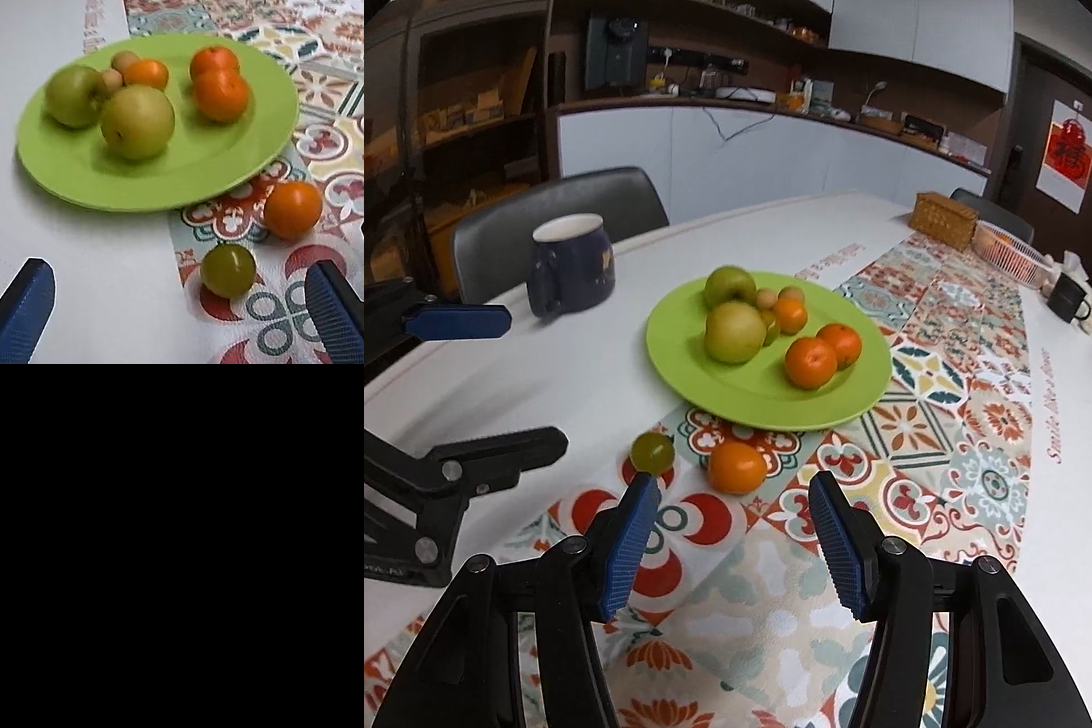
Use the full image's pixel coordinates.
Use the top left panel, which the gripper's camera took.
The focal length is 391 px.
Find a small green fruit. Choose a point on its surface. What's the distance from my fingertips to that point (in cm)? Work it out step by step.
Where the fingertips would meet: at (179, 263), depth ~ 13.1 cm
Small green fruit: at (227, 270), depth ~ 18.4 cm
Forward = object depth - fingertip depth = 18.4 - 13.1 = 5.3 cm
Right of the fingertips ~ 2.3 cm
Down from the fingertips ~ 1.8 cm
Total distance = sqrt(forward**2 + right**2 + down**2) = sqrt(5.3**2 + 2.3**2 + 1.8**2) = 6.1 cm
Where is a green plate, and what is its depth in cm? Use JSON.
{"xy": [184, 169], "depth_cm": 25.4}
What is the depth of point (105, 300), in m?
0.203
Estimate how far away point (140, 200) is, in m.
0.226
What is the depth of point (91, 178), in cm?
25.0
